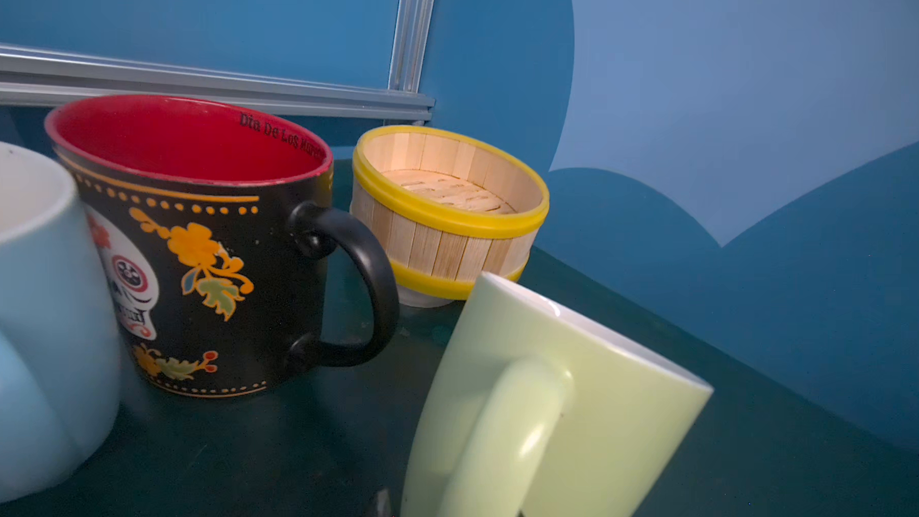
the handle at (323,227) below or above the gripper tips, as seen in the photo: above
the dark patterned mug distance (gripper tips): 4.2 in
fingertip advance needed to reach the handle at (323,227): 2.5 in
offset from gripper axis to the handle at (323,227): 1.7 in left, 2.0 in up
